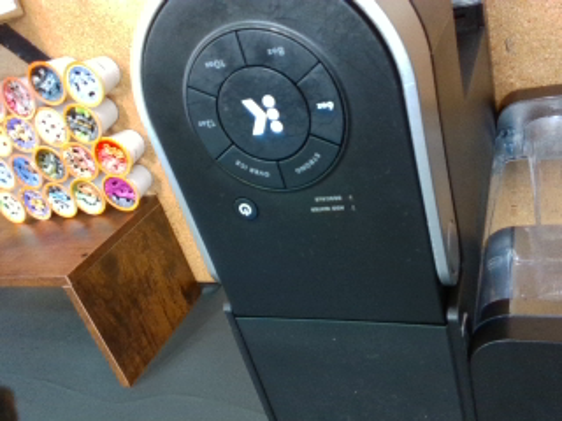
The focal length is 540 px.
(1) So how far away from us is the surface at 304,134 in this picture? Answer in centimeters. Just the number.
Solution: 20.9
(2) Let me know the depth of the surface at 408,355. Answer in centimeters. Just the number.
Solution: 25.4
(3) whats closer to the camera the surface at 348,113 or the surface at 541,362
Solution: surface at 348,113
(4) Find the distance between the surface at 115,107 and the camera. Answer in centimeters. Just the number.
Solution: 62.4
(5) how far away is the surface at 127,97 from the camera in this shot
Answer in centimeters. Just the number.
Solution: 62.3
